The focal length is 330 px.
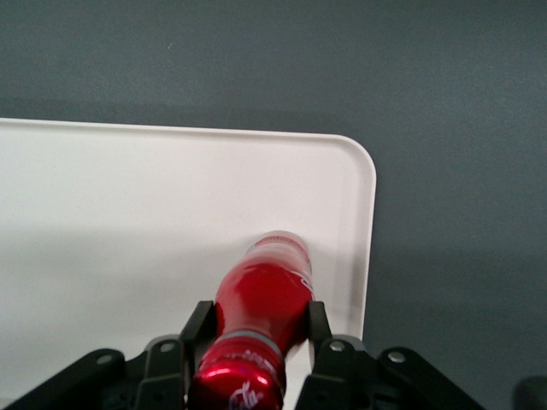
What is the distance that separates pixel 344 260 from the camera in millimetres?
274

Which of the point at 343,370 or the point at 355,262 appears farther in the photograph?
the point at 355,262

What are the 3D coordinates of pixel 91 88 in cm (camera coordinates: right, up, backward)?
(-15.1, 9.5, -26.4)

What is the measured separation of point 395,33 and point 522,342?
28.1 centimetres

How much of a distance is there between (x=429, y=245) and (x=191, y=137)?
0.216 m

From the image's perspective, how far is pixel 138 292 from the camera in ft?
0.921

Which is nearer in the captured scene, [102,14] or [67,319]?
[102,14]

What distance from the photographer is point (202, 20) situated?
0.847 ft

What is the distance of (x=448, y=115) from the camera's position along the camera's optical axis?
10.37 inches

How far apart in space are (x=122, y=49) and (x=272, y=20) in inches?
4.78

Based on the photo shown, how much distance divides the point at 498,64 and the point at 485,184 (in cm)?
9.5

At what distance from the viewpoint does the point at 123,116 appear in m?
0.266

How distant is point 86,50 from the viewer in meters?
0.261

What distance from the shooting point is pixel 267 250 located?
0.200 m

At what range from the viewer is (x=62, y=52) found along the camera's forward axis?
0.262 meters

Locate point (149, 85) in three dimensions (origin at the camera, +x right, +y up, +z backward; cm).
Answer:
(-10.3, 9.6, -26.4)

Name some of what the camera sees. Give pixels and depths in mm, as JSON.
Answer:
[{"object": "red coke bottle", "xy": [264, 295], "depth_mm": 144}]
